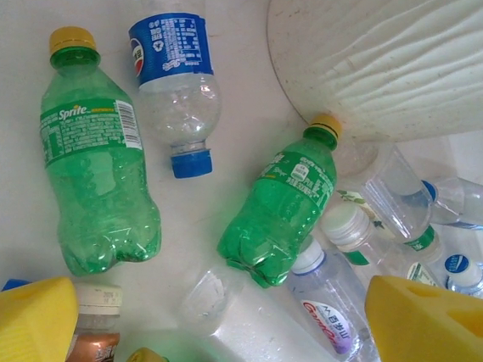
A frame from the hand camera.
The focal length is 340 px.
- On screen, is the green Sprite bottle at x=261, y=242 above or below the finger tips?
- Above
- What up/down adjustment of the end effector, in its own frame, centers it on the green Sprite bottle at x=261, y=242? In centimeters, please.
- 7.7 cm down
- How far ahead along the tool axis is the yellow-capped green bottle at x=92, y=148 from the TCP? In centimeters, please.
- 10.5 cm
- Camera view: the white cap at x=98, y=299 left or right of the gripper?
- Left
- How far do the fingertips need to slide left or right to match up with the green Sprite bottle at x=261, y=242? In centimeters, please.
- 3.0 cm right
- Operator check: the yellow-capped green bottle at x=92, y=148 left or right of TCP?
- Left
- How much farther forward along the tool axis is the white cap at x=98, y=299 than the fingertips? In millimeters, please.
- 80 mm
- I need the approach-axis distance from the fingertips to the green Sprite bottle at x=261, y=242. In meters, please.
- 0.122 m
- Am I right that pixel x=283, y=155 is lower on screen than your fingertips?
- No
